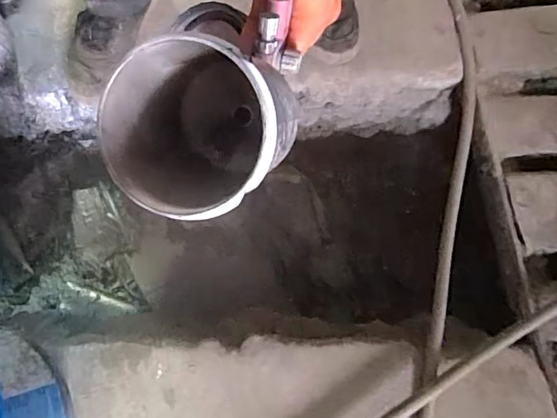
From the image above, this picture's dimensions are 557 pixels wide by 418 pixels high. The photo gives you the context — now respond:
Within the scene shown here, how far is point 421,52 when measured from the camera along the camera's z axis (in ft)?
2.659

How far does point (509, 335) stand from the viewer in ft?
2.431

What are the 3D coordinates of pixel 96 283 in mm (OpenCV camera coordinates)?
(-347, 140, 910)

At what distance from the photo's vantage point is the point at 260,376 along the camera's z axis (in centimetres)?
69.6

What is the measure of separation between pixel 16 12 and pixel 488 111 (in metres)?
0.780

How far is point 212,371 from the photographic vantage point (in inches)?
27.13

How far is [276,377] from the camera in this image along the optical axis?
0.698 m

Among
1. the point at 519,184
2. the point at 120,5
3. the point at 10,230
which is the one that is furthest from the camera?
the point at 10,230

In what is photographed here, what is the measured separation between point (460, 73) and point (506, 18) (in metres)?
0.156

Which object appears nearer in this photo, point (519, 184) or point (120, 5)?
point (120, 5)

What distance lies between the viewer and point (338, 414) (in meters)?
0.701

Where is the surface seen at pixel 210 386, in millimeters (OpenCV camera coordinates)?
(-97, 230, 685)

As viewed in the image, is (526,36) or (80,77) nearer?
(80,77)

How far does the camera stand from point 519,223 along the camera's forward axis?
832mm

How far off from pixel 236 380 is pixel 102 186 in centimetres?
43.5

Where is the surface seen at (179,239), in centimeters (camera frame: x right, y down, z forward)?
(-19.0, 5.5, 91.8)

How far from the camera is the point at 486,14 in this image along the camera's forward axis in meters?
0.891

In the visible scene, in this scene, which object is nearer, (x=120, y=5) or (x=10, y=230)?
(x=120, y=5)

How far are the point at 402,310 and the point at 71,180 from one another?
2.094ft

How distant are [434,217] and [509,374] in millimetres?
312

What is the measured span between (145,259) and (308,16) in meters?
0.620

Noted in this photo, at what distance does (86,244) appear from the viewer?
897 mm

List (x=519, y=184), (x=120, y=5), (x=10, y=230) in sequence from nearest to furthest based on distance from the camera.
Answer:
(x=120, y=5) < (x=519, y=184) < (x=10, y=230)
